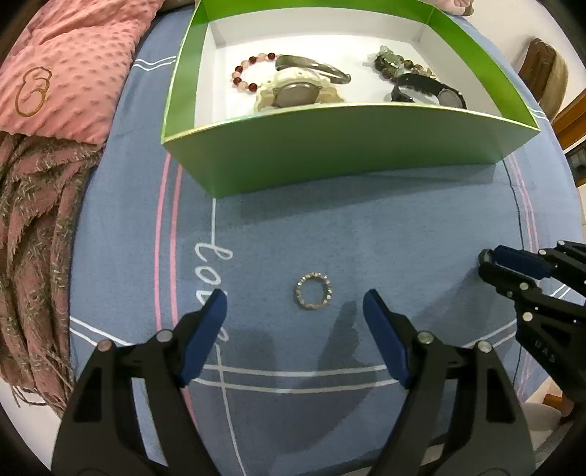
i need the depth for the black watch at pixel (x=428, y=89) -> 5.9 inches
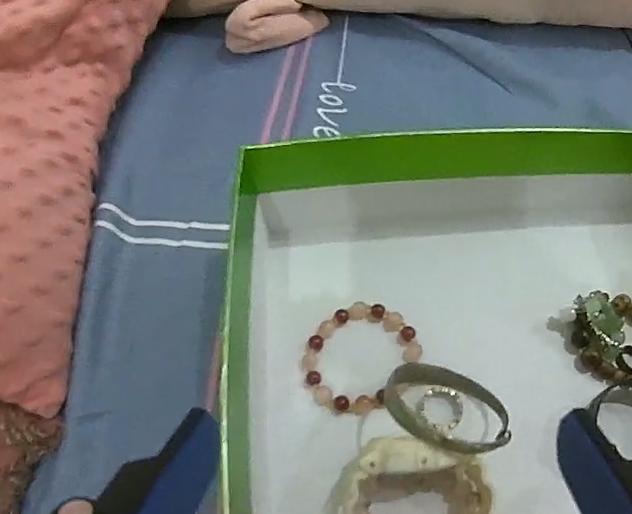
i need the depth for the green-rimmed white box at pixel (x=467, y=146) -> 8.7 inches
